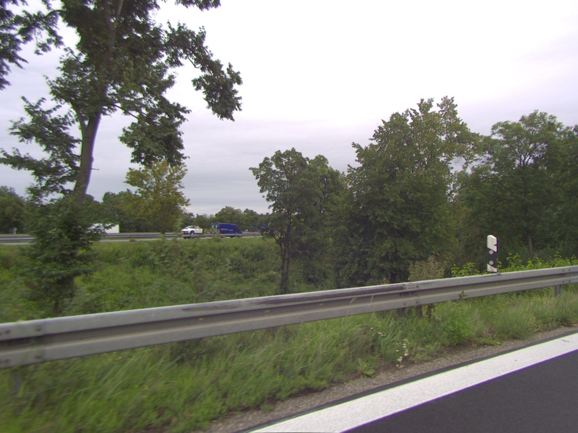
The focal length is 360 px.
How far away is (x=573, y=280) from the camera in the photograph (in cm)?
750

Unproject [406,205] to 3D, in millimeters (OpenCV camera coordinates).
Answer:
(6981, -623, 21031)

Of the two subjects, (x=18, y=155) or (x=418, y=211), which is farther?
(x=418, y=211)

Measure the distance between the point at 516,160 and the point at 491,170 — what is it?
2.80 m

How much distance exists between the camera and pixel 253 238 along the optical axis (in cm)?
5352

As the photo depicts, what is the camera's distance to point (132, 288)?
3020 centimetres

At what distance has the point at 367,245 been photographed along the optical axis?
20691 mm

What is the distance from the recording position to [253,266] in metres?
42.9

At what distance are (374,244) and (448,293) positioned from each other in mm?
15783

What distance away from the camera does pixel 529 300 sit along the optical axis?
5.55 meters

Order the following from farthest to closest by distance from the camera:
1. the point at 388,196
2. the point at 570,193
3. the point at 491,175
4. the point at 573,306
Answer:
1. the point at 570,193
2. the point at 491,175
3. the point at 388,196
4. the point at 573,306

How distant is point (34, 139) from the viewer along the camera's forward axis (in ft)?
26.9

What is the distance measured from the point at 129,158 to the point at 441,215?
15.7 metres

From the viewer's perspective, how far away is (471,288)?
208 inches

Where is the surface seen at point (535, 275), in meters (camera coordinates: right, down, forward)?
(4.24, 0.97, 6.04)

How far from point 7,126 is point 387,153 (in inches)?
672

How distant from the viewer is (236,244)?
47.3 metres

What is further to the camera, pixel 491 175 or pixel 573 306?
pixel 491 175

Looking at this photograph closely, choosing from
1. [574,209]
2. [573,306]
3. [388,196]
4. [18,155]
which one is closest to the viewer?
[573,306]

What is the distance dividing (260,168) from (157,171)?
12.4 meters

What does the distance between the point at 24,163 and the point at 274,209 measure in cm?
2531

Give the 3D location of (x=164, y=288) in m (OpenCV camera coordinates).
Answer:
(-11.20, 6.29, 32.19)

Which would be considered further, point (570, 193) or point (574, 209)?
point (570, 193)
